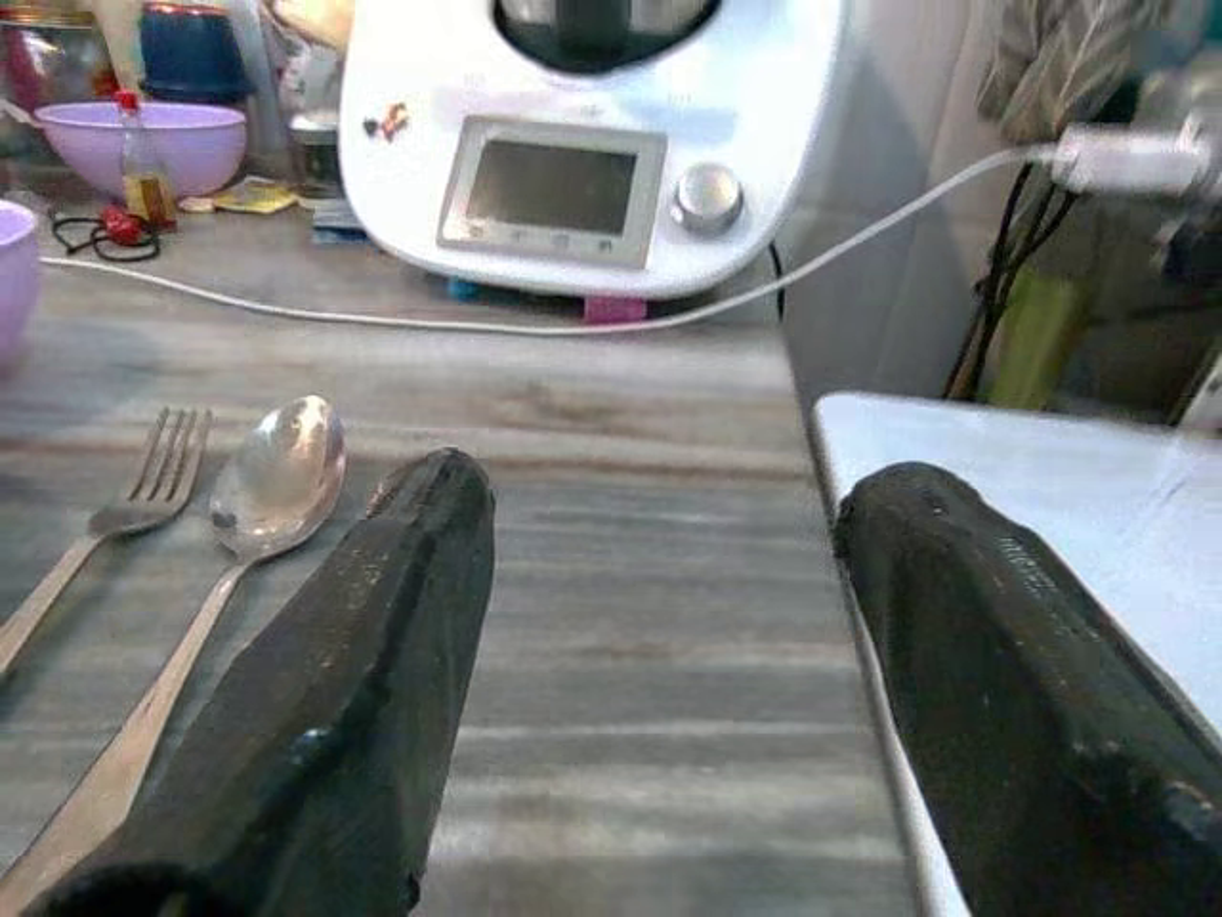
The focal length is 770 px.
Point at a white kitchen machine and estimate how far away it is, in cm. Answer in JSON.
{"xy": [583, 148], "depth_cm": 44.9}
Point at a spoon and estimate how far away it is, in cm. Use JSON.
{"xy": [277, 488], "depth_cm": 26.2}
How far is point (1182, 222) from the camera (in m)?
0.413
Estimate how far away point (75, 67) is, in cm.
67.1
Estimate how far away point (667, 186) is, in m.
0.437
